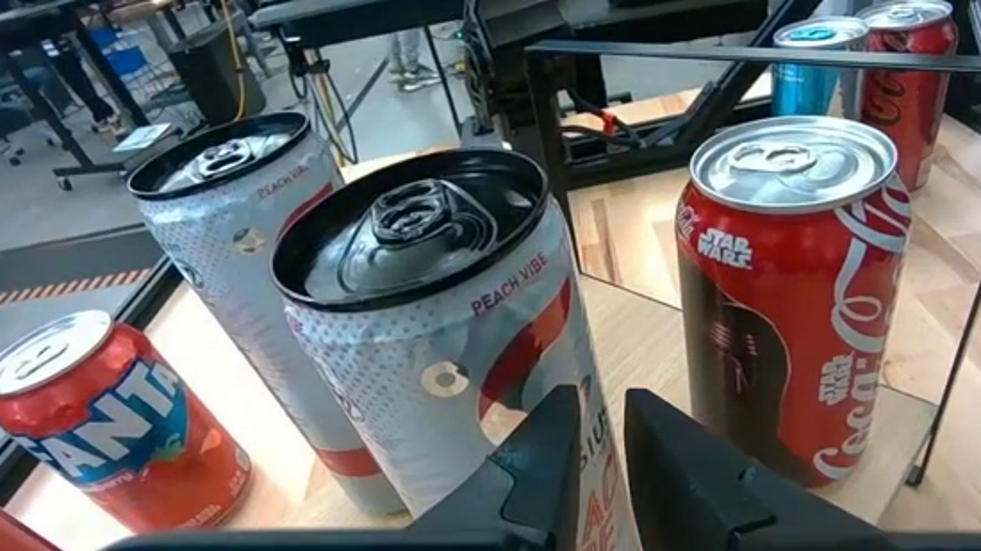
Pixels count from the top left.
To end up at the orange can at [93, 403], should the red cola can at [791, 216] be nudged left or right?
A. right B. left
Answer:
B.
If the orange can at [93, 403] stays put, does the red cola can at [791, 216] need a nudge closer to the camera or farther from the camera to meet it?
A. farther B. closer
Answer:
A.
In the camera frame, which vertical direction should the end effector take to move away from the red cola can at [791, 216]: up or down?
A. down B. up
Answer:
A.
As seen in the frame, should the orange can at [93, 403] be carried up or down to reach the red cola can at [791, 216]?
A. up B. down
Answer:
A.
